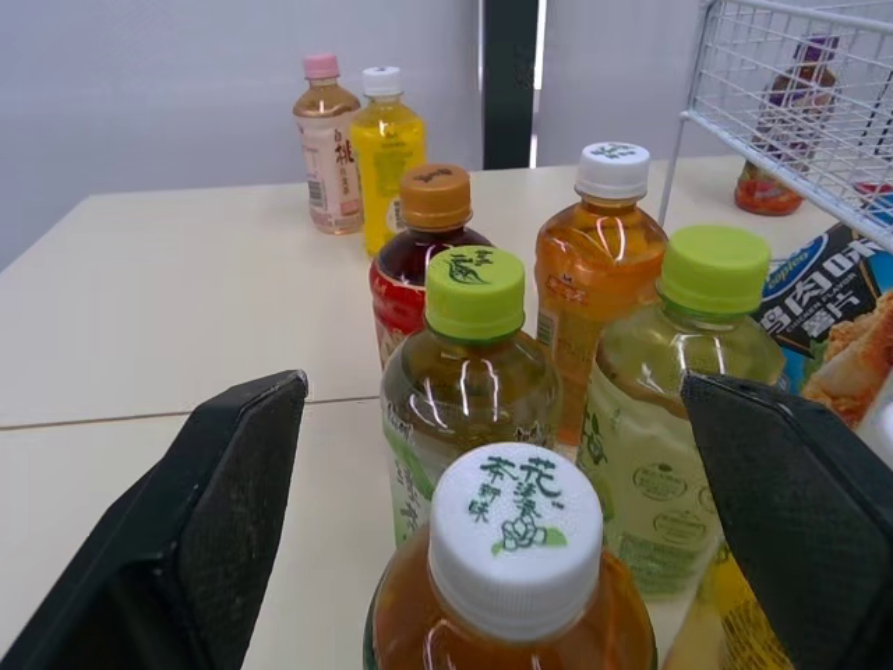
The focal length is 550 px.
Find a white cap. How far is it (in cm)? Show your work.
Pixel: (516, 512)
Endpoints: (510, 639), (520, 444)
Size in pixels = √((520 − 510)² + (639 − 444)²) = 195 px
True size ≈ 3.3 cm
Depth = focal length × true size / size in pixels = 550 × 3.3 / 195 = 9.3 cm
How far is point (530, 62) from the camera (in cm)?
77.2
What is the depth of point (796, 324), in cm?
27.4
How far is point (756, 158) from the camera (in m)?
0.241
